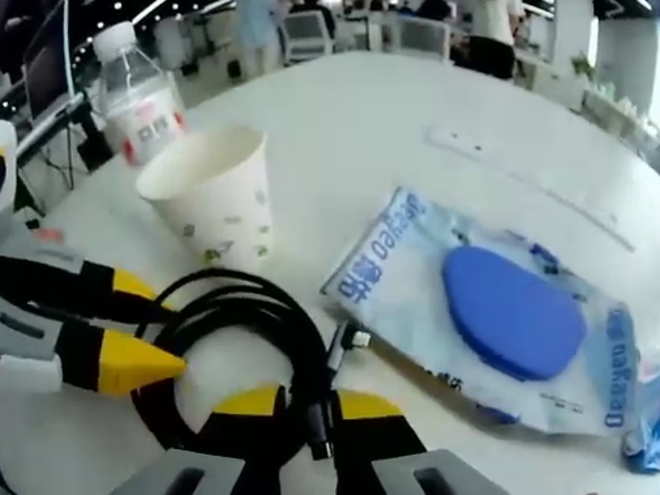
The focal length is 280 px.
Prompt: Figure out the depth difference between the cream paper cup at (214, 195) and the closer point at (378, 408)
[centimetres]
Response: 3.1 cm

Prompt: I need to know which of the point at (145, 383) and the point at (163, 89) is farther from the camera.
Response: the point at (163, 89)

Prompt: quick q: the point at (355, 291) farther from cam than the point at (121, 187)?
Response: no

Prompt: which one closer to camera, the point at (153, 316) or the point at (256, 90)?
Response: the point at (153, 316)

Prompt: Determine the distance from the cream paper cup at (214, 195) to the point at (163, 89). [centimetres]
Response: 12.5 cm

